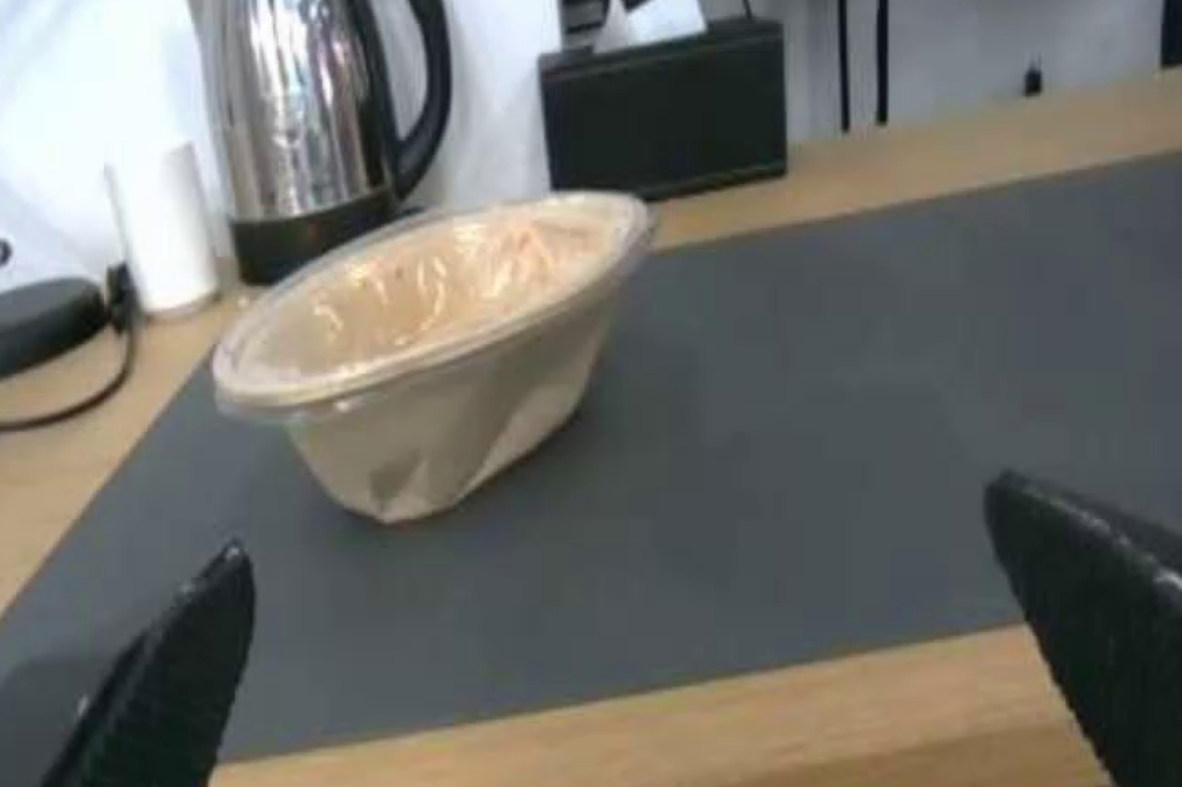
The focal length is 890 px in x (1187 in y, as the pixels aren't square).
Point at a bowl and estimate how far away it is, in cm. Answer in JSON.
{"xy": [423, 357], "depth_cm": 30.5}
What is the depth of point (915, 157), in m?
0.72
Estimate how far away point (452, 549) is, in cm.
34.3
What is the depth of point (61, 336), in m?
0.68
